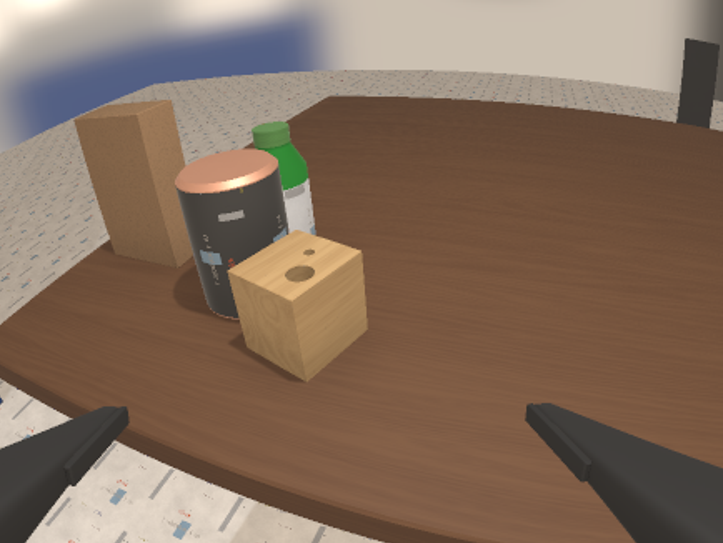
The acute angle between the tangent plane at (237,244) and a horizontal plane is 90°.
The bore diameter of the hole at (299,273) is 18 mm.
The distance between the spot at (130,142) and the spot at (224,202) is 138 mm.
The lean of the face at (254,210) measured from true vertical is 0°.
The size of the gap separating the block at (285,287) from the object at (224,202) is 9 mm.
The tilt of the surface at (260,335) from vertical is 0°.
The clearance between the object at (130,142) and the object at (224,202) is 56 mm.
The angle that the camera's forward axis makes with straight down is 57°.
